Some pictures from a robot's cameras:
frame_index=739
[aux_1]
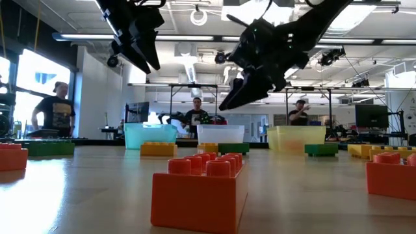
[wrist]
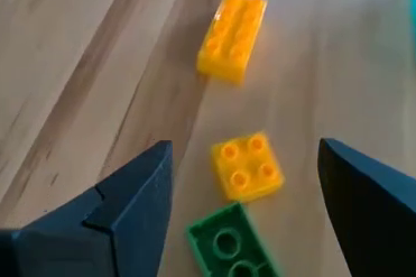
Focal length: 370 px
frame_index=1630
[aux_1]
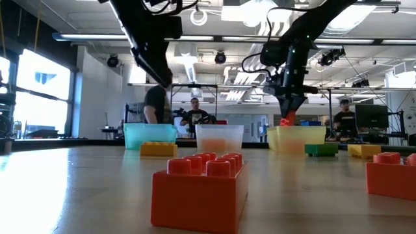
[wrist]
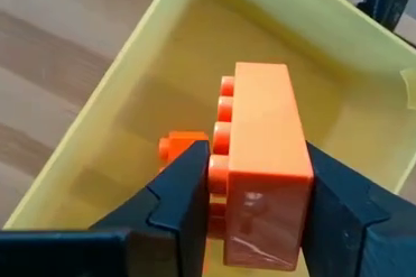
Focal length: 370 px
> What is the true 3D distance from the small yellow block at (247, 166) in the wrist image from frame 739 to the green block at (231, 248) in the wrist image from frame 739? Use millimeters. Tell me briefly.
Around 43 millimetres.
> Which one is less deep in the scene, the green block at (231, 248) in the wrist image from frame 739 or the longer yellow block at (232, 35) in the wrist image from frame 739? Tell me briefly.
The green block.
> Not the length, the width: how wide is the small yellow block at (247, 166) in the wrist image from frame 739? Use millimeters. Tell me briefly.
Somewhere near 36 millimetres.
